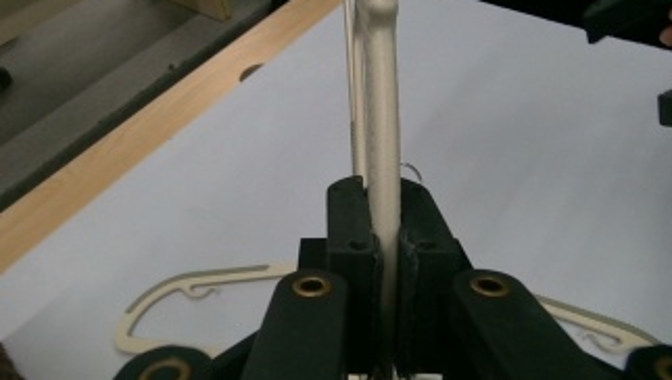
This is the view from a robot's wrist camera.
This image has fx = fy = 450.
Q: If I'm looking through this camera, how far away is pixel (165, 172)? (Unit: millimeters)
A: 458
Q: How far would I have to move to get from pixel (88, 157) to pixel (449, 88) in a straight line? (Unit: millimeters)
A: 414
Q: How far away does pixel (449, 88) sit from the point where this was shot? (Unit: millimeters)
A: 494
